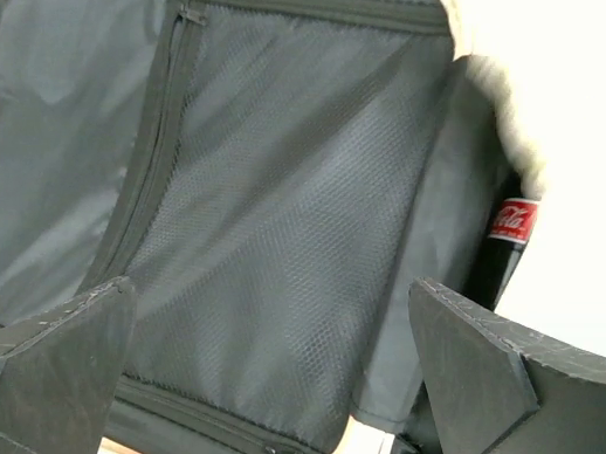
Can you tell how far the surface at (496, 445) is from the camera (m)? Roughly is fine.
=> roughly 0.09m
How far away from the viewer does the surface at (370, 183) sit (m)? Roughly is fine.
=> roughly 0.32m
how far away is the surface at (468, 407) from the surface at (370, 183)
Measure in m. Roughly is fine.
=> roughly 0.23m
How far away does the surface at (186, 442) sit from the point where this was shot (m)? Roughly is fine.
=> roughly 0.31m
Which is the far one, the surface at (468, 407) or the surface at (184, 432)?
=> the surface at (184, 432)
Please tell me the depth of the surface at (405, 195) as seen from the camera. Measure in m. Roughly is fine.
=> roughly 0.31m
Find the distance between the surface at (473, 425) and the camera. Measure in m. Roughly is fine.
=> roughly 0.10m
